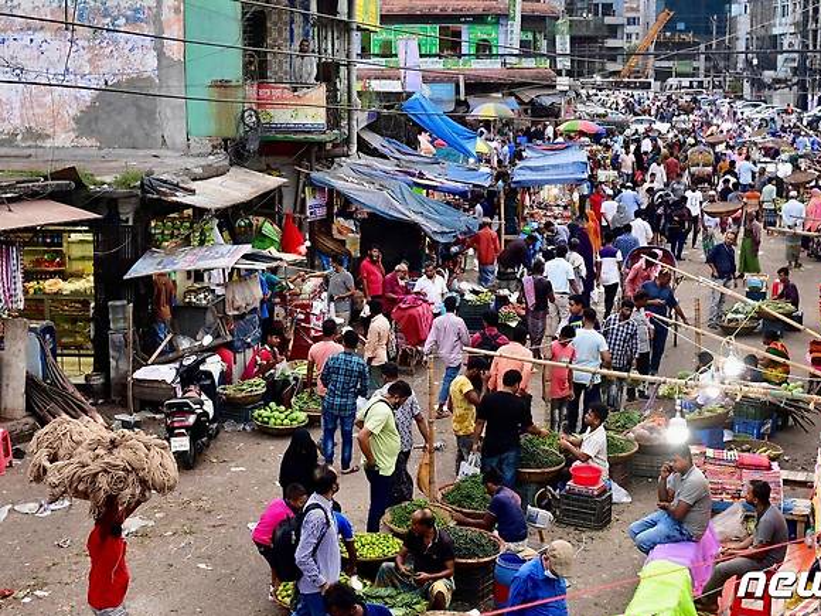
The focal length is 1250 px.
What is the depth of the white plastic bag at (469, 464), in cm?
1176.6
